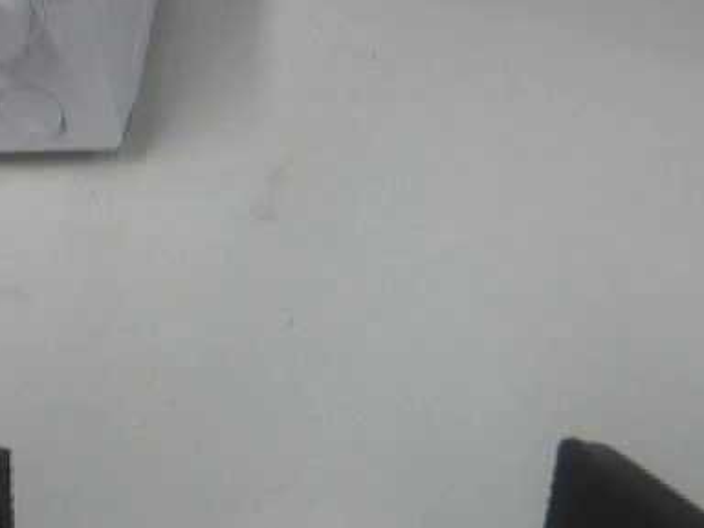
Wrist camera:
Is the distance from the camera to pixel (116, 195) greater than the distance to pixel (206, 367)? yes
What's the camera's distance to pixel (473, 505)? about 0.398 m
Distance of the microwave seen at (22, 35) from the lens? about 0.443 m
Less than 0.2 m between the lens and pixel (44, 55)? no
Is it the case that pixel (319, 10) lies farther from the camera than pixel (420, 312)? yes
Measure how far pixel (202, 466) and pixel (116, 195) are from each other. about 0.186 m
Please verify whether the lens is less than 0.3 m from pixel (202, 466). no
